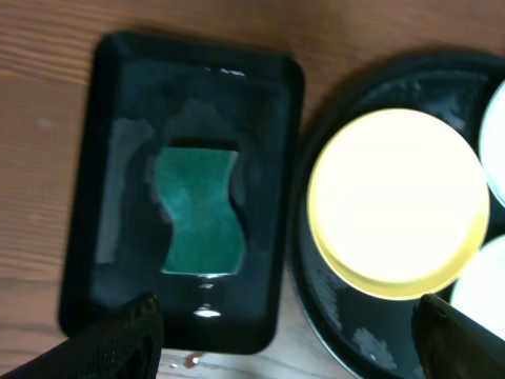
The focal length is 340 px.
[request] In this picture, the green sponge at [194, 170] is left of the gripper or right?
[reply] Left.
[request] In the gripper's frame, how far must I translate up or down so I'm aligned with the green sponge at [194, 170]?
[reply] Down by 4.7 cm.
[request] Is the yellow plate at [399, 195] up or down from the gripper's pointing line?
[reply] Down.
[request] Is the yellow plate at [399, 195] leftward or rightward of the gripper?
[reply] Right.
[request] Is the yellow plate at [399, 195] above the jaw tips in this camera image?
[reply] Yes.
